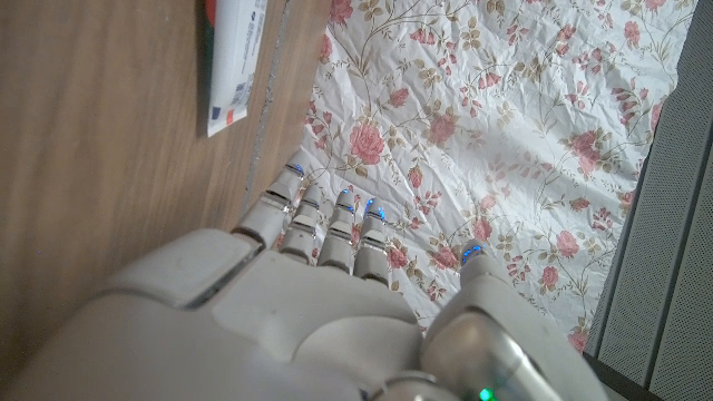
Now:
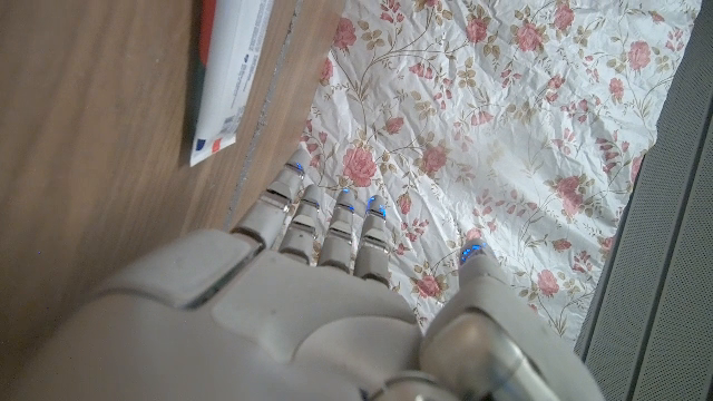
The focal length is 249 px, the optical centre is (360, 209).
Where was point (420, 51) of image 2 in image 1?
[420, 16]
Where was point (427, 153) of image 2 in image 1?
[434, 123]
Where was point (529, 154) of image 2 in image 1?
[541, 113]
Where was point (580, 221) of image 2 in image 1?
[598, 177]
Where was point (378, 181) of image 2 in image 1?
[386, 156]
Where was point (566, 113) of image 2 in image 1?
[578, 65]
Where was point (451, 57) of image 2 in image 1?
[453, 18]
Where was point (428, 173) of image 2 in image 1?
[437, 143]
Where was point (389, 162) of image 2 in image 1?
[396, 136]
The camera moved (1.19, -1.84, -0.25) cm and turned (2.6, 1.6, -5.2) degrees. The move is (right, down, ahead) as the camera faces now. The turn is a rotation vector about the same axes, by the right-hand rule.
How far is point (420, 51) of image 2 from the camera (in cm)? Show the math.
Match in image 1: (420, 16)
Lens distortion: small, but non-square pixels can throw off triangulation
Depth by eye ≈ 54.7 cm
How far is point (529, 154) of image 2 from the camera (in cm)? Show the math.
Match in image 1: (541, 113)
Lens distortion: small, but non-square pixels can throw off triangulation
Depth by eye ≈ 59.6 cm
